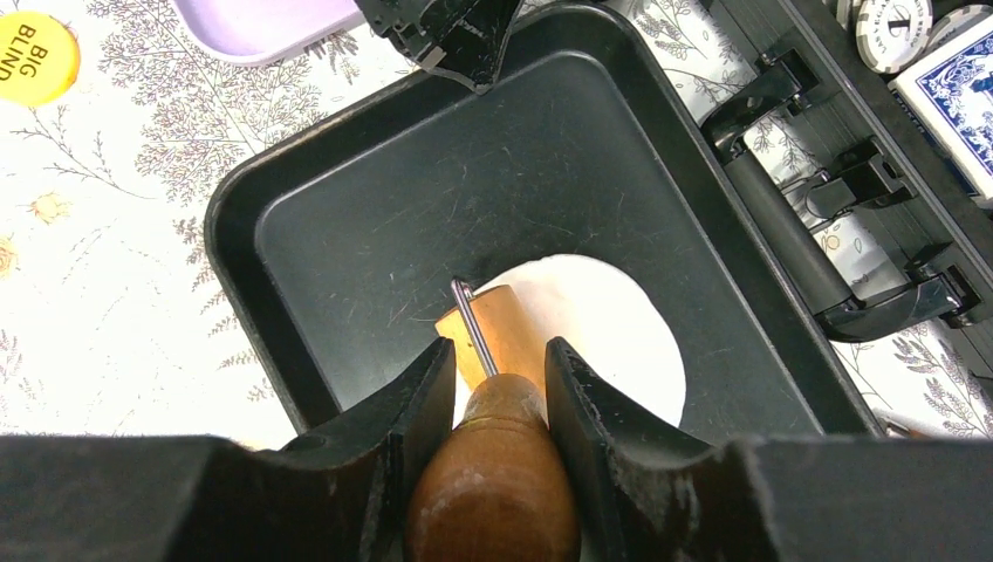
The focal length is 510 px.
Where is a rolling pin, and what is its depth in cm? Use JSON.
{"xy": [491, 512], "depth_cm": 7.4}
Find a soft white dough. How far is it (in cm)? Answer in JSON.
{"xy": [588, 305], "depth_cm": 25.3}
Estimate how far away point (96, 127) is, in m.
0.270
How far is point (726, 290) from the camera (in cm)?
26.7
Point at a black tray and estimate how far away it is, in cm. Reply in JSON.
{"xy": [443, 184], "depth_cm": 27.0}
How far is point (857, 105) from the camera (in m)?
0.226
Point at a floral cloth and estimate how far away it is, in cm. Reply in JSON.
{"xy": [129, 362], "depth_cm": 26.0}
